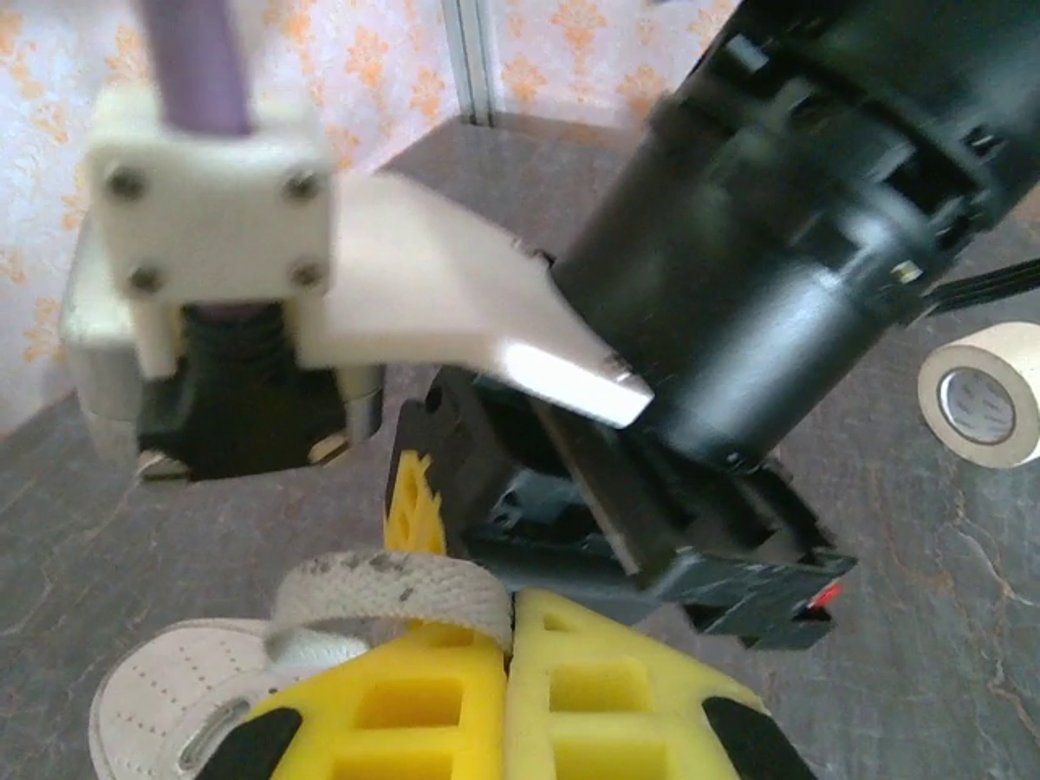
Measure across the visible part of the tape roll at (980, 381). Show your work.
Physical size ≈ 6.9 cm
Edge pixels: (979, 332), (979, 463)
Size in pixels = 463 − 332 = 131 px
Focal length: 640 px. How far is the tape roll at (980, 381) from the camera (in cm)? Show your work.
Depth = focal length × physical size / size in pixels = 640 × 6.9 / 131 = 33.7 cm
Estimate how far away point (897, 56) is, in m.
0.088
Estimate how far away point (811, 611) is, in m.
0.119
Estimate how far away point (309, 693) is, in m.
0.066
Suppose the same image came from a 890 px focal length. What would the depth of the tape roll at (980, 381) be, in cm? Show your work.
Depth = focal length × physical size / size in pixels = 890 × 6.9 / 131 = 46.9 cm
